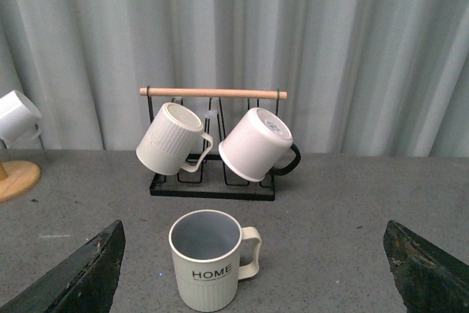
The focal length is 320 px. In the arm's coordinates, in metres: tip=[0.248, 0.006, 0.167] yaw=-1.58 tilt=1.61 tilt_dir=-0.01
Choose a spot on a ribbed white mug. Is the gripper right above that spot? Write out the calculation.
Ribbed white mug: pixel (172, 140)
Going straight down, the gripper lands: below the image
Gap right in the image ≈ -0.092 m
Gap up in the image ≈ 0.371 m
Image right, in the arm's axes = (cos(yaw), sin(yaw)) = (cos(-1.58), sin(-1.58)) = (-0.009, -1.000)
Image up, in the arm's axes = (-sin(yaw), cos(yaw)) = (1.000, -0.009)
Move = gap right × image right + gap up × image up = -0.092 × (-0.009, -1.000) + 0.371 × (1.000, -0.009) = (0.372, 0.089) m
Target = tip + move = (0.248, 0.006) + (0.372, 0.089) = (0.620, 0.095) m
Distance to move = √(0.372² + 0.089²) = 0.382 m
Lined up (within 0.02 m)? 0.382 ≥ 0.02, so no
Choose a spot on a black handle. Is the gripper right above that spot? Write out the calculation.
Black handle: pixel (289, 166)
Going straight down, the gripper lands: below the image
Gap right in the image ≈ 0.097 m
Gap up in the image ≈ 0.389 m
Image right, in the arm's axes = (cos(yaw), sin(yaw)) = (cos(-1.58), sin(-1.58)) = (-0.009, -1.000)
Image up, in the arm's axes = (-sin(yaw), cos(yaw)) = (1.000, -0.009)
Move = gap right × image right + gap up × image up = 0.097 × (-0.009, -1.000) + 0.389 × (1.000, -0.009) = (0.388, -0.101) m
Target = tip + move = (0.248, 0.006) + (0.388, -0.101) = (0.636, -0.095) m
Distance to move = √(0.388² + (-0.101)²) = 0.401 m
Lined up (within 0.02 m)? 0.401 ≥ 0.02, so no
